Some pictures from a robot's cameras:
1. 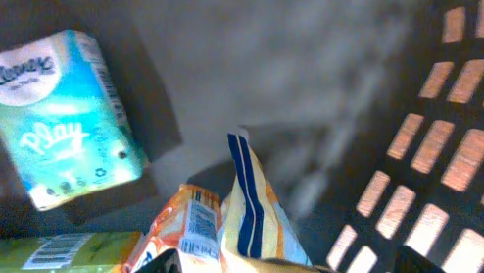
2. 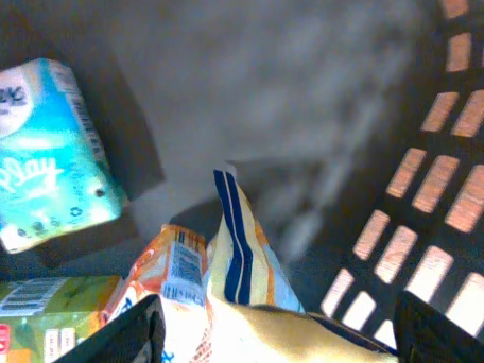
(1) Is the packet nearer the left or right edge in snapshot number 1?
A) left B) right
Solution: A
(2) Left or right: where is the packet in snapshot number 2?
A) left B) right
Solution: A
